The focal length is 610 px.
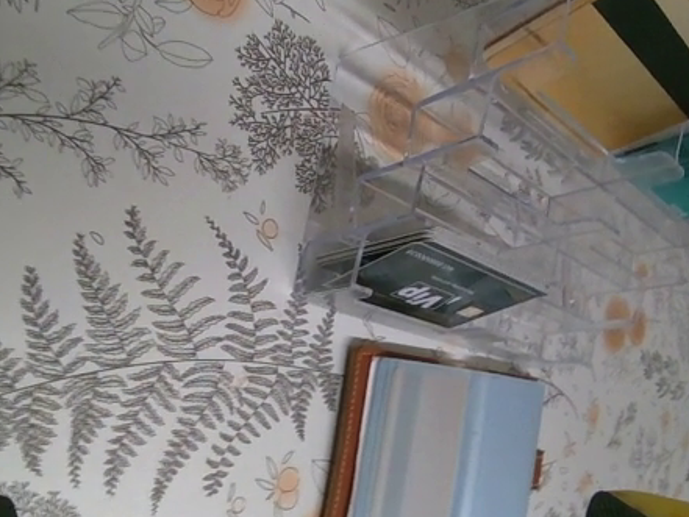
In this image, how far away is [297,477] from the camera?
0.240 m

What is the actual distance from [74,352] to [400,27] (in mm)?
201

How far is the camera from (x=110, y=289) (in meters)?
0.186

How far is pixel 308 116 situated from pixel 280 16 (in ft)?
0.125

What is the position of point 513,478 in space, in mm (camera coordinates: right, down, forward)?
(90, 119, 328)

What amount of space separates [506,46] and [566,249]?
200 millimetres

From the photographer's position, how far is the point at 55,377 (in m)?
0.173

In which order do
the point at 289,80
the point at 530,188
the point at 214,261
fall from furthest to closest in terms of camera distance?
1. the point at 530,188
2. the point at 289,80
3. the point at 214,261

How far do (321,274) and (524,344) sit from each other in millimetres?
168

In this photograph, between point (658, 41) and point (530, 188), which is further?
point (530, 188)

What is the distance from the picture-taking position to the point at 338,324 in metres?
0.256

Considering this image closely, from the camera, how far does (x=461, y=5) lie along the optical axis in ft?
1.039

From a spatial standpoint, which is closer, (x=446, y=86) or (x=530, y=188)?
(x=446, y=86)

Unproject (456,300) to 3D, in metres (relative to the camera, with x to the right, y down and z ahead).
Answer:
(0.047, 0.018, 0.261)

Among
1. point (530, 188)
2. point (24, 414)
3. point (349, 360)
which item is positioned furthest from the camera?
point (530, 188)

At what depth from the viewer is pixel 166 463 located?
199mm

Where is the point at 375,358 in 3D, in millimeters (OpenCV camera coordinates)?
(13, 43, 262)

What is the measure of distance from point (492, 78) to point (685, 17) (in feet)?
0.184

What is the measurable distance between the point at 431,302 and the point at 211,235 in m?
0.100

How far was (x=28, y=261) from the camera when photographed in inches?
6.65

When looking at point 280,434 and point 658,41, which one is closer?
point 658,41

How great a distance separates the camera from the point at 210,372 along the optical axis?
0.695 ft

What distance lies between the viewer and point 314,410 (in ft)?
0.809
